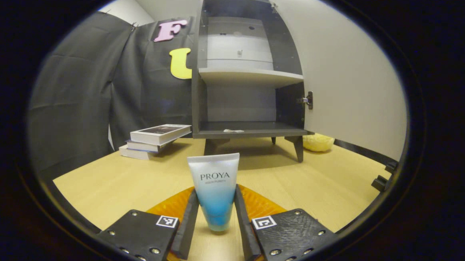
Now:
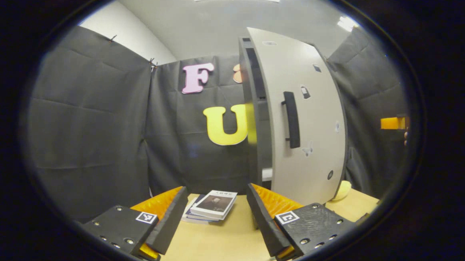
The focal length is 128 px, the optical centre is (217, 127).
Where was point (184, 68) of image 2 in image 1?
[161, 24]
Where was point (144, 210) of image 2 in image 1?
on the gripper
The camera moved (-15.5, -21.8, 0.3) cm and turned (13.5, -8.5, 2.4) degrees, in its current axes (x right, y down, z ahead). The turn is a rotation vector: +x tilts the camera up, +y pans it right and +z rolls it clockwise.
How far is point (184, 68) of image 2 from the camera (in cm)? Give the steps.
Match in image 1: (161, 24)
Lens distortion: too large to triangulate
Depth ≈ 108.5 cm
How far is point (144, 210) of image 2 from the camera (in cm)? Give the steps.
Match in image 1: it moves with the camera, so can't triangulate
Depth ≈ 7.6 cm
